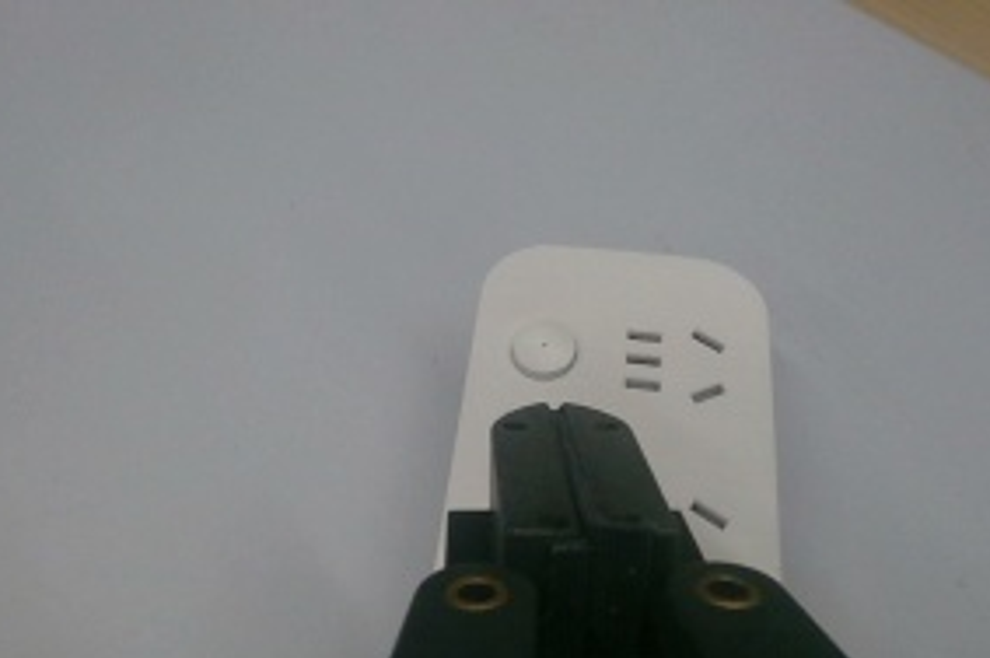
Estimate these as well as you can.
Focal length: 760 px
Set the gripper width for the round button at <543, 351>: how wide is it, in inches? 0.6 inches
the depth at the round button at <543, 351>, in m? 0.171 metres
